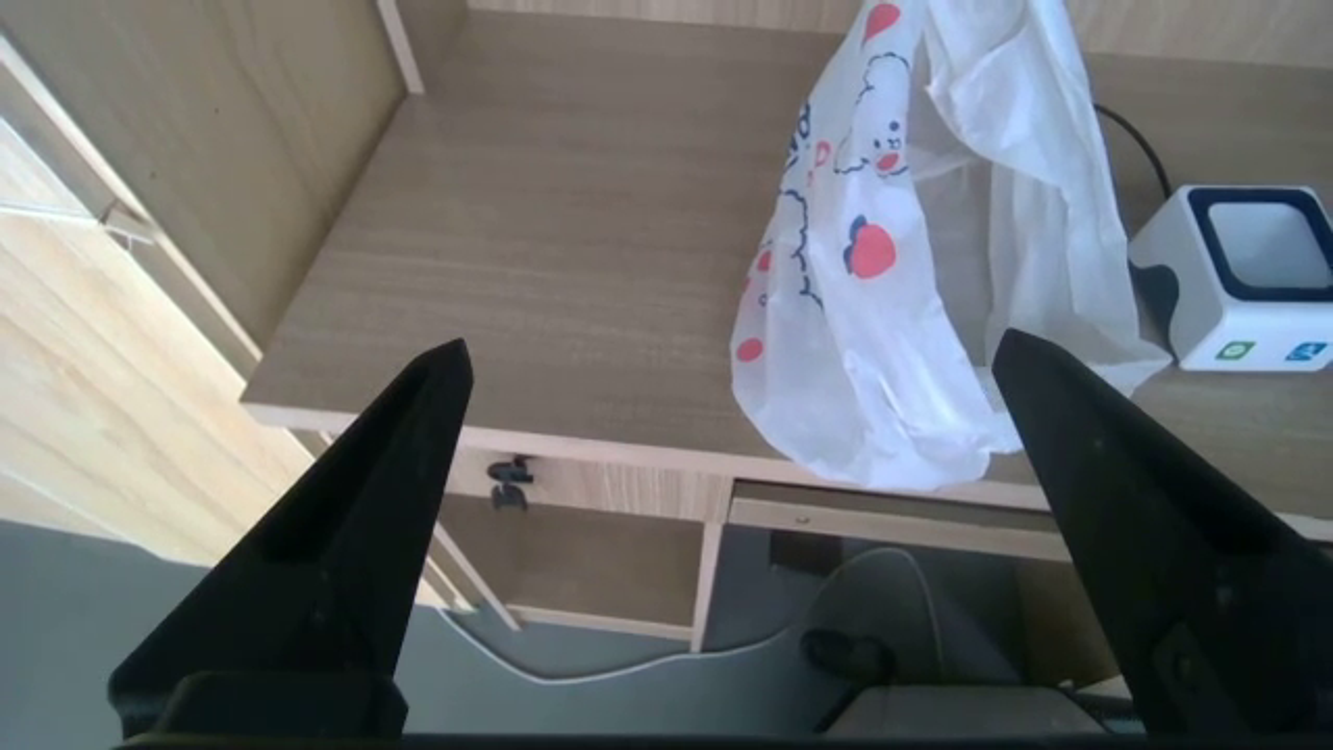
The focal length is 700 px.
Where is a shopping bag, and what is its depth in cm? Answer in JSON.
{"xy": [917, 271], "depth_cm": 32.2}
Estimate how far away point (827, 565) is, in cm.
110.2
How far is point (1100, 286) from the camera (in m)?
0.445
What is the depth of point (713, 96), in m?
0.622
